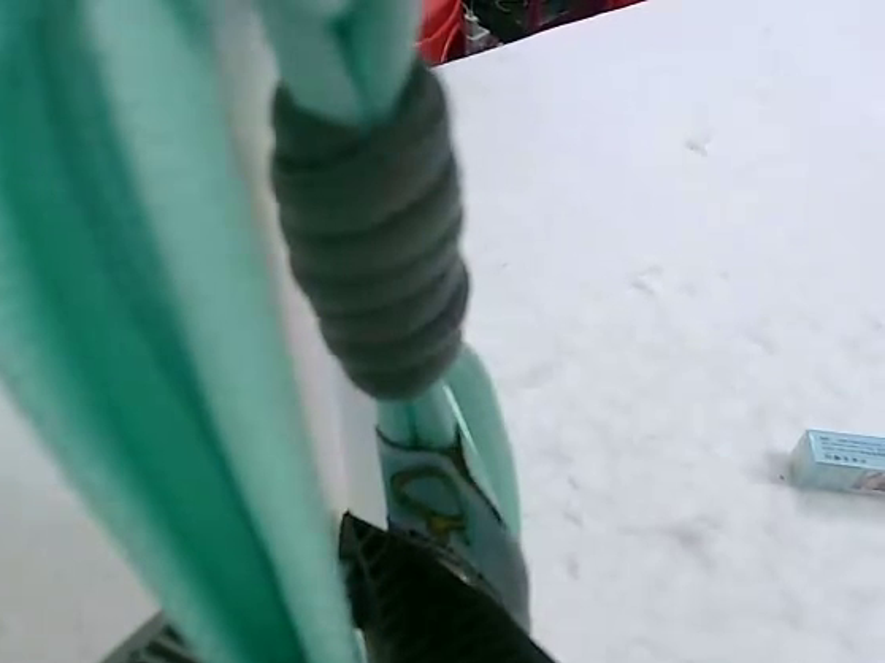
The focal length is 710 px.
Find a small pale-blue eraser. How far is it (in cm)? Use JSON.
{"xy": [838, 460], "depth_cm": 25.6}
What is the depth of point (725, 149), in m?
0.403
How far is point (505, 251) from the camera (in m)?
0.361
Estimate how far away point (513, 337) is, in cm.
32.4
